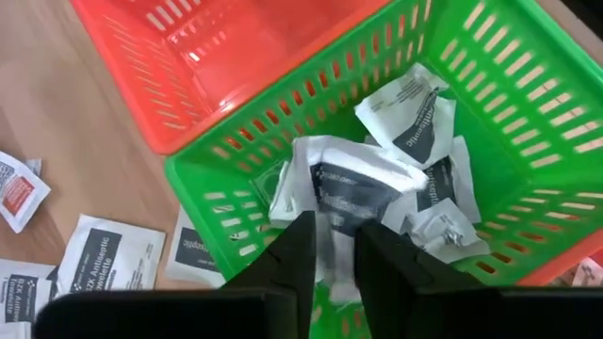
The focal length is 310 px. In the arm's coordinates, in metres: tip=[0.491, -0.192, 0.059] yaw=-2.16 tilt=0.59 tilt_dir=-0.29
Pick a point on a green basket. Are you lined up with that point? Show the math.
Green basket: pixel (236, 203)
Going straight down, the gripper lands at: (347, 225)
Error right in the picture: about -0.051 m
Error up in the picture: about 0.009 m
Picture right, in the arm's axes = (cos(yaw), sin(yaw)) = (cos(-2.16), sin(-2.16)) = (-0.556, -0.831)
Picture up, in the arm's axes = (-sin(yaw), cos(yaw)) = (0.831, -0.556)
Move = error right * picture right + error up * picture up = -0.051 * (-0.556, -0.831) + 0.009 * (0.831, -0.556) = (0.036, 0.037) m
Target = tip + move = (0.491, -0.192) + (0.036, 0.037) = (0.527, -0.155) m
Length of the move = sqrt(0.036^2 + 0.037^2) = 0.052 m
Lined up (within 0.02 m)? 0.052 >= 0.02, so no
